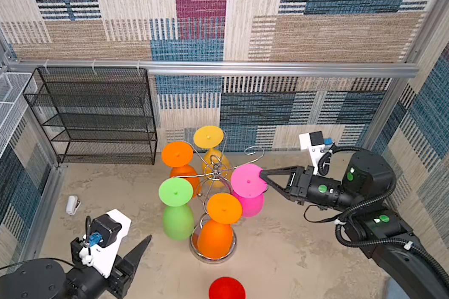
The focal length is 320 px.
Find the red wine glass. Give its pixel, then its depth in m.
(227, 298), 0.796 m
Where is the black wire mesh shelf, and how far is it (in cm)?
(90, 115), 112.6 cm
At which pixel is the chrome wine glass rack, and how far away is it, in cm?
(215, 260), 96.4 cm
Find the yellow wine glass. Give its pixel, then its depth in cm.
(217, 169), 74.1 cm
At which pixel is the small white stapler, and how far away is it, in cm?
(73, 203), 105.3 cm
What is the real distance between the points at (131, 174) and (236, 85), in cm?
48.6
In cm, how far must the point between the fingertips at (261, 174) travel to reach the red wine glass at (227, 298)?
33.1
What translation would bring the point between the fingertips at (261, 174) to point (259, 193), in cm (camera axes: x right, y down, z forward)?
-0.3, 4.0, -0.1
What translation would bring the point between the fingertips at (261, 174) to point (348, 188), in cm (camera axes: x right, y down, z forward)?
13.7, 2.9, -10.1
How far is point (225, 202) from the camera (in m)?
0.687
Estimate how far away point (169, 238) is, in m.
0.819
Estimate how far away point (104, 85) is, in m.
1.034
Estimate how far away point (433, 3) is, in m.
0.853
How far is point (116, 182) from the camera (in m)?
1.159
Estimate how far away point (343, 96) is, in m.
1.097
